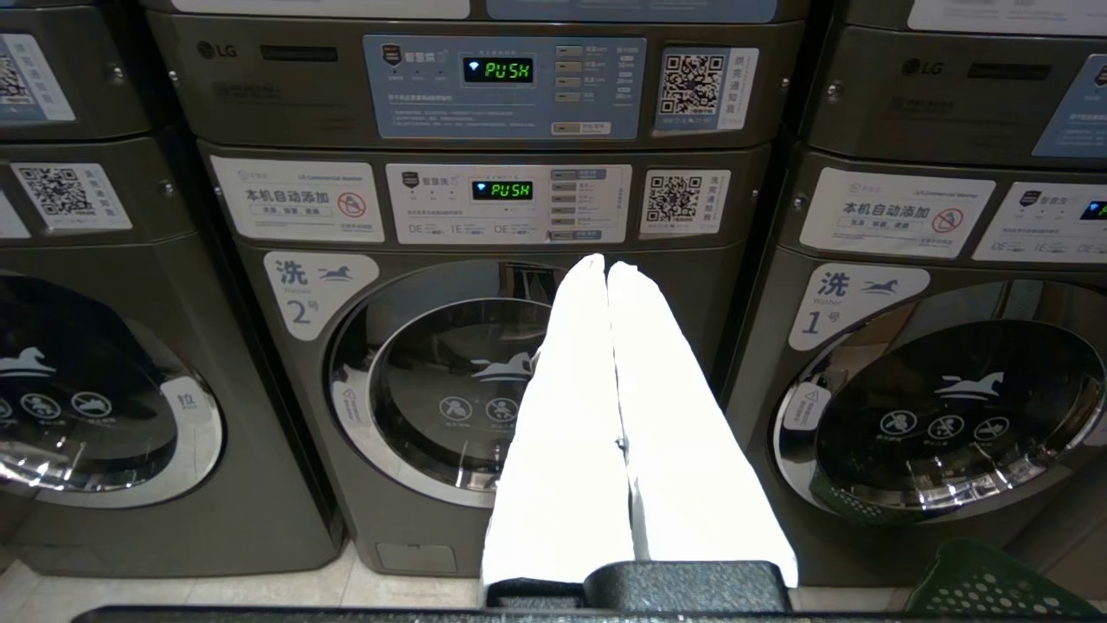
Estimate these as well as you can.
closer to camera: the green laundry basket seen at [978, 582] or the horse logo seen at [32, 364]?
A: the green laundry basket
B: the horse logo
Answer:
B: the horse logo
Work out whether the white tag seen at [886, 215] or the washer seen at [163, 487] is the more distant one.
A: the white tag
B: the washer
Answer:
B: the washer
